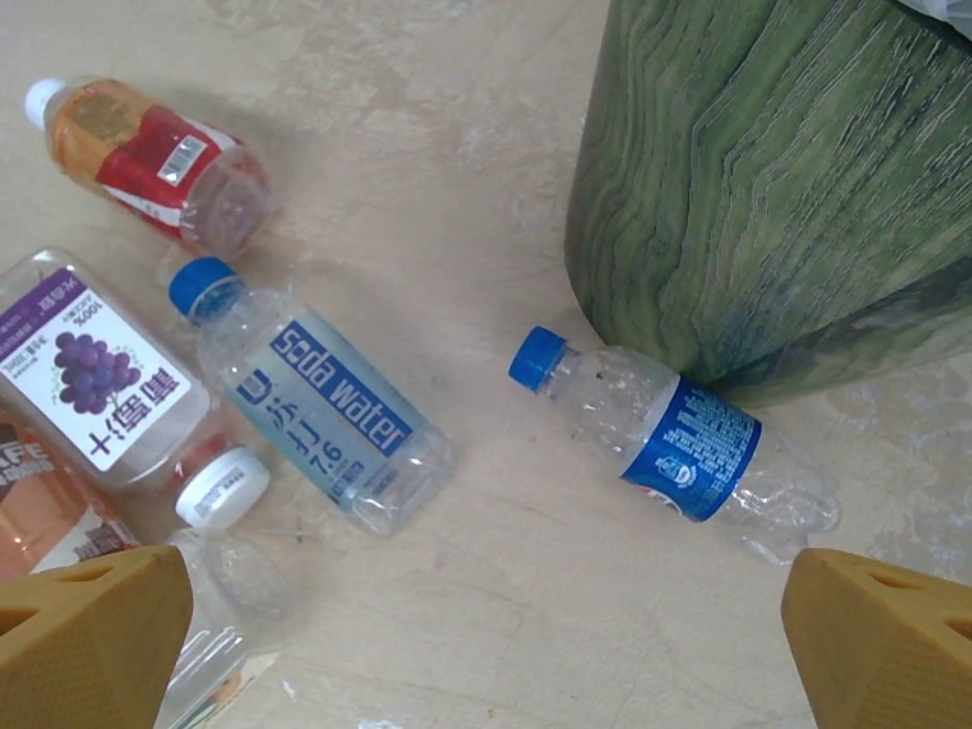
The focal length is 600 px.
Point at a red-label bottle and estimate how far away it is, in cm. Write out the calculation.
Pixel: (152, 152)
Edges: (30, 86), (263, 223)
Span in the image = √((263 - 30)² + (223 - 86)²) = 270 px
Physical span ≈ 13.9 cm
Depth = focal length · physical span / span in the image = 600 · 13.9 / 270 = 30.9 cm
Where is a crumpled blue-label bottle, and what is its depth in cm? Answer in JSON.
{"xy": [691, 448], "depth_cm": 25.7}
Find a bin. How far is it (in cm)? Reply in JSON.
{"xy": [760, 183], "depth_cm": 15.3}
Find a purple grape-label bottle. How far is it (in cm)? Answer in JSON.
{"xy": [114, 388], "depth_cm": 26.9}
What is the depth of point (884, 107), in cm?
11.4
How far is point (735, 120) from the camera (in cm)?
14.6
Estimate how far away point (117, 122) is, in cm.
28.8
